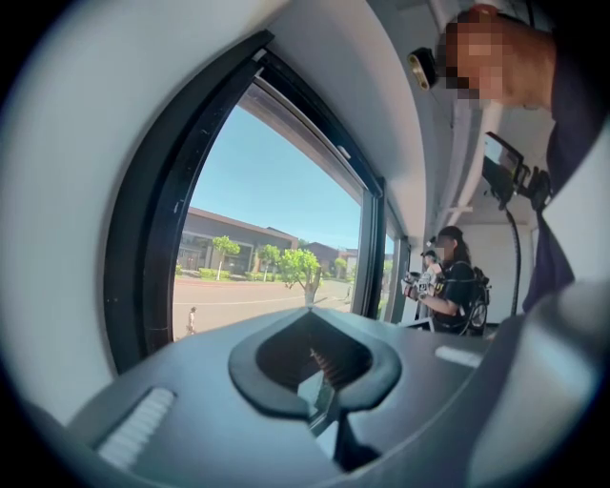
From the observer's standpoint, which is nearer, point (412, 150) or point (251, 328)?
point (251, 328)

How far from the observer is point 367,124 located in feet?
1.52

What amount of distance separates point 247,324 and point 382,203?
85.4 cm

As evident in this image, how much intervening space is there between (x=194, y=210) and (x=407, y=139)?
80.1 centimetres

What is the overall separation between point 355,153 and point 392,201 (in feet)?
2.44

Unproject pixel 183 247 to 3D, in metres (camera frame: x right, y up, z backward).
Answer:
(-0.249, -0.013, -0.239)

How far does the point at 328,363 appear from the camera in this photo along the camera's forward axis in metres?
0.08

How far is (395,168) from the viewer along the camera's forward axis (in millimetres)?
675

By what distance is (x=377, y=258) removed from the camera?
0.69 meters

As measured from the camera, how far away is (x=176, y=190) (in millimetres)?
142

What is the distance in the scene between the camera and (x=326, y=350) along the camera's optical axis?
0.08 m

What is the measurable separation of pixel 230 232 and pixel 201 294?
15.5cm

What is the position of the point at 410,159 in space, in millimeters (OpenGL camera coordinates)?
(522, 413, -582)

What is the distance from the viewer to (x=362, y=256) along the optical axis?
72.2cm

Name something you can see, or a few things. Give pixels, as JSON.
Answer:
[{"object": "glass", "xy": [266, 228]}]

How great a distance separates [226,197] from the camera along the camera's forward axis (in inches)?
12.04

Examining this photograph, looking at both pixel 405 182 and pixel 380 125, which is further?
pixel 405 182

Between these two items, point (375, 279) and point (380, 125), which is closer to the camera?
point (380, 125)
